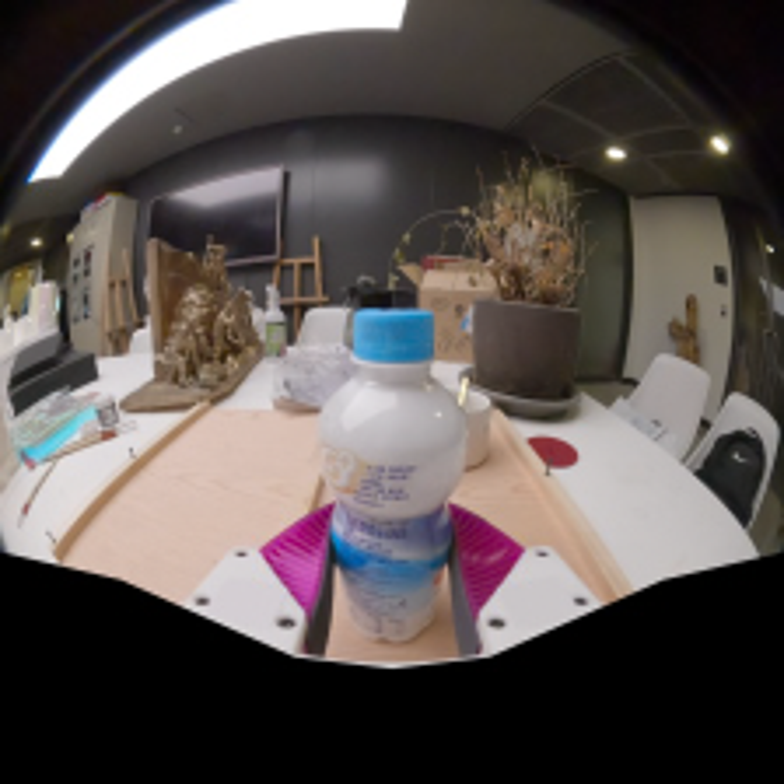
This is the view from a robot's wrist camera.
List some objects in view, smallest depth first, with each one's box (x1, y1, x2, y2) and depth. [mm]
- wooden tray: [56, 406, 630, 662], 319 mm
- white cup: [466, 392, 494, 469], 401 mm
- red round coaster: [528, 438, 578, 469], 403 mm
- dark plant pot: [472, 301, 581, 399], 505 mm
- clear spray bottle: [266, 284, 287, 357], 832 mm
- cardboard box: [420, 270, 497, 364], 847 mm
- white chair: [130, 318, 150, 354], 1445 mm
- white chair: [298, 308, 350, 346], 1872 mm
- black television: [147, 168, 284, 266], 2053 mm

